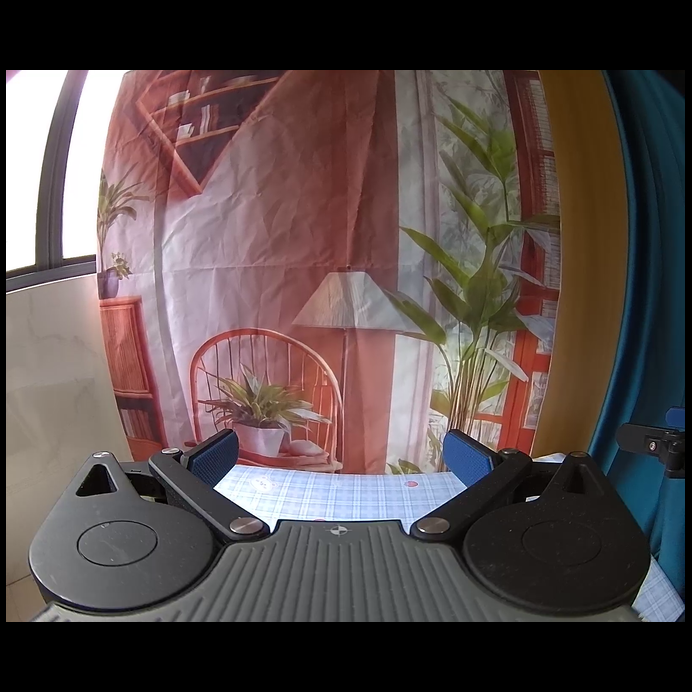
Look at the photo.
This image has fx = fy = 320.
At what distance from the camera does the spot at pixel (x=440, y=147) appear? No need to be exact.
535mm.
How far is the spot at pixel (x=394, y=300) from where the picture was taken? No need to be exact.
629mm.
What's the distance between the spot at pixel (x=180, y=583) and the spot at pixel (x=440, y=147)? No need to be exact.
720mm.
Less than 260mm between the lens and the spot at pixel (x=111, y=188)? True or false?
False.
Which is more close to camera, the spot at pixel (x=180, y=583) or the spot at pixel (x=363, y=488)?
The spot at pixel (x=180, y=583).
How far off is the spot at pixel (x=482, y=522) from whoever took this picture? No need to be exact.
58mm.
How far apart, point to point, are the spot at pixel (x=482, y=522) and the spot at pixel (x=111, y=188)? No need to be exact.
1042mm.
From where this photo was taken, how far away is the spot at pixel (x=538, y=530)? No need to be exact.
51mm.
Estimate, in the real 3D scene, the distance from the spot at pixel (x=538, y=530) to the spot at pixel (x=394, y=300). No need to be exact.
600mm.
